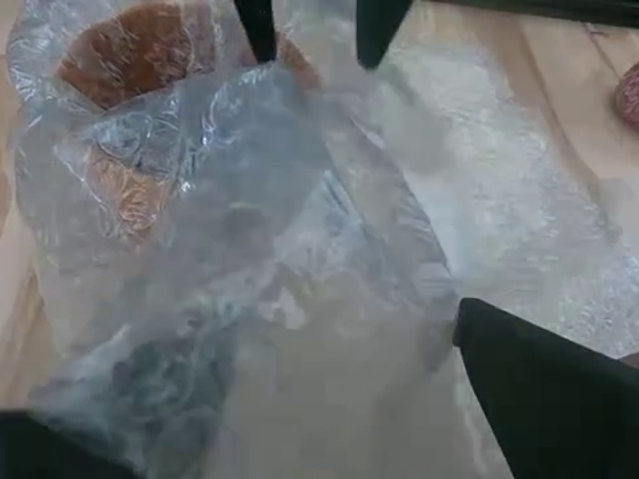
viewer distance to the point at (493, 56): 368 mm
viewer distance to the point at (542, 141): 322 mm
viewer distance to the point at (525, 222): 279 mm
viewer distance to the point at (573, 281): 262 mm
viewer distance to the point at (354, 151): 277 mm
viewer distance to the point at (573, 113): 349 mm
depth of the point at (565, 132): 334 mm
